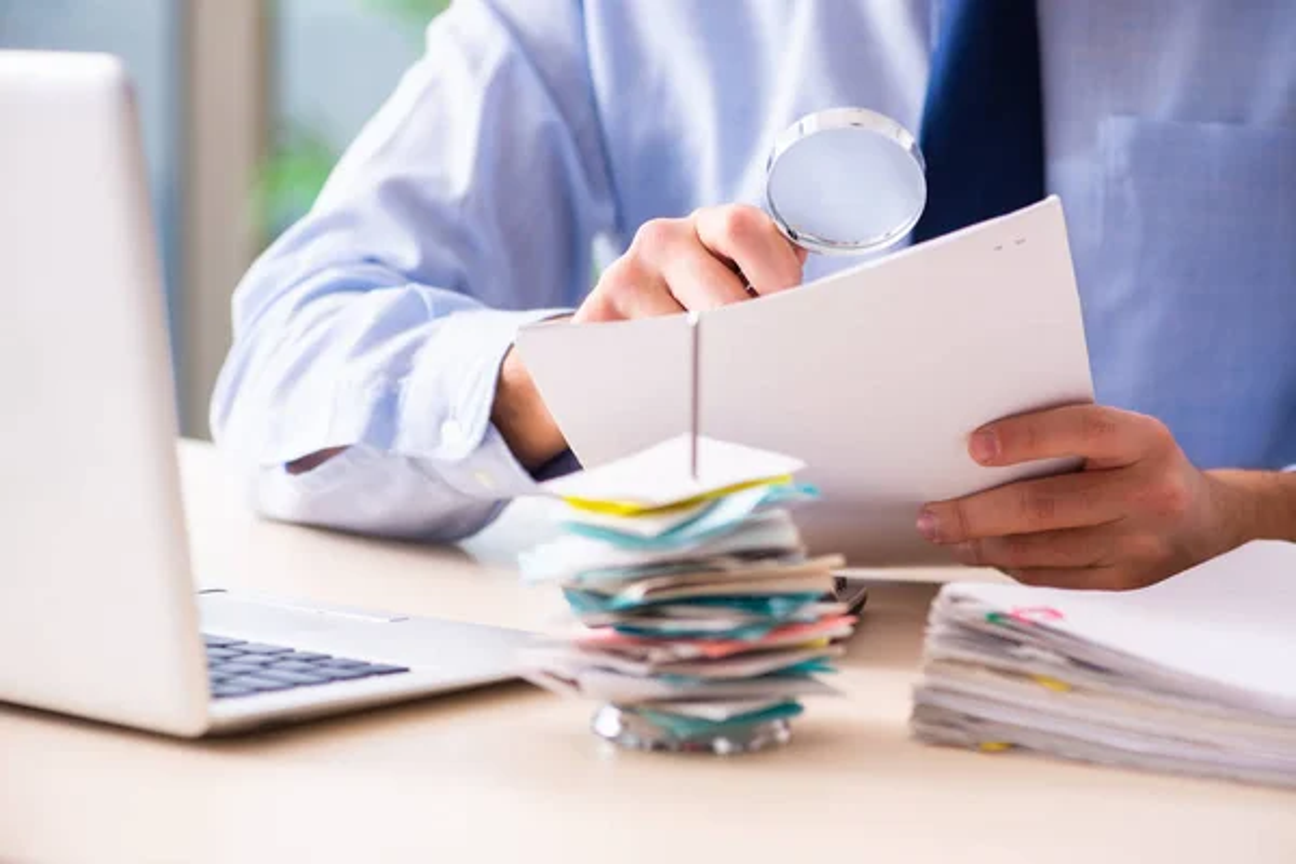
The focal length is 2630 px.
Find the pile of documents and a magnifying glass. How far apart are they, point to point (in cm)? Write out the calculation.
Pile of documents: pixel (687, 597), depth ≈ 111.4 cm
Magnifying glass: pixel (845, 182), depth ≈ 135.1 cm
Offset in the image plane ≈ 21.5 cm
Depth offset = 135.1 - 111.4 = 23.7 cm
Distance = sqrt(offset in the image plane^2 + depth offset^2) = sqrt(21.5^2 + 23.7^2) = 32.0 cm
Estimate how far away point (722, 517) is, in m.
1.097
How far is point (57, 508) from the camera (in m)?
1.080
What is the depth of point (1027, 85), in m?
1.915
